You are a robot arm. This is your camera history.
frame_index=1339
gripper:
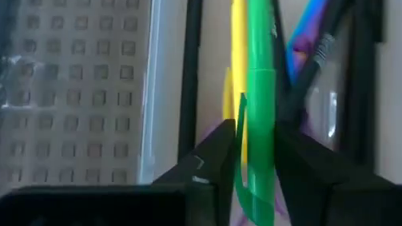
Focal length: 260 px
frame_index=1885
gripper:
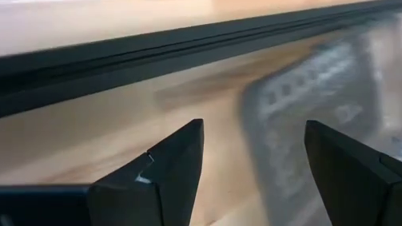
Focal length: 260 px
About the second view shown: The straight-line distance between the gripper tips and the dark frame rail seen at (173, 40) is 7.1 cm.
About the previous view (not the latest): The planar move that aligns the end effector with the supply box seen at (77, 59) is 12.6 cm left and 0.9 cm up.
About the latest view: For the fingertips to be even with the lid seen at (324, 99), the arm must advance 11.7 cm.
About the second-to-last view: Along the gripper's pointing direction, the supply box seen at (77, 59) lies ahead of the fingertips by 9.1 cm.
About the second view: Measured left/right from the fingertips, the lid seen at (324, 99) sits 7.3 cm right.
